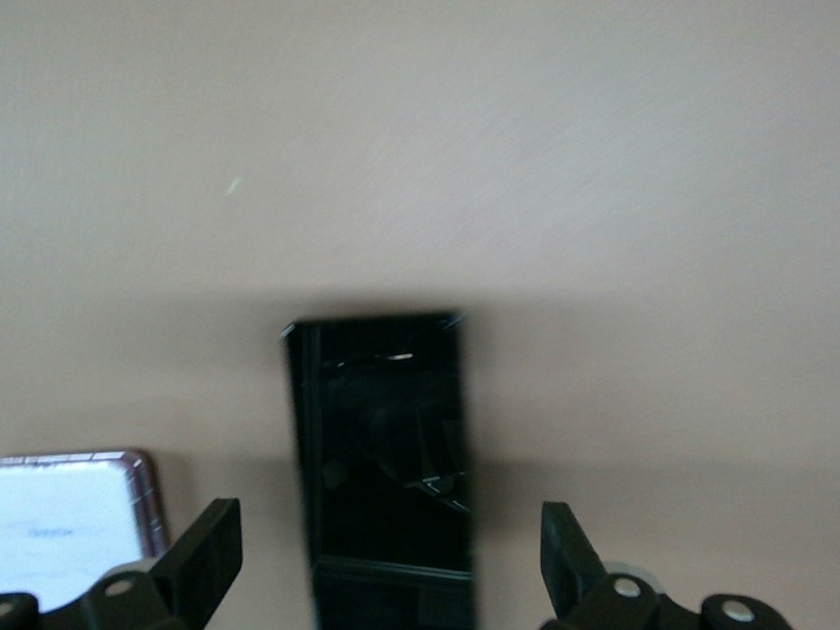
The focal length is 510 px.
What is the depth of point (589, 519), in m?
0.21
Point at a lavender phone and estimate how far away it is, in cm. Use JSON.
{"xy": [74, 507], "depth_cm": 21.6}
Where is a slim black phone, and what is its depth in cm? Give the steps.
Position in the image: (381, 460)
Edge pixels: (301, 480), (469, 468)
Span in the image = √((469 - 301)² + (480 - 468)²) = 168 px
True span ≈ 6.7 cm
Depth = focal length · true span / span in the image = 510 · 6.7 / 168 = 20.3 cm
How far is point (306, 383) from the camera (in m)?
0.20
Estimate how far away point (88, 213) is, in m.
0.20
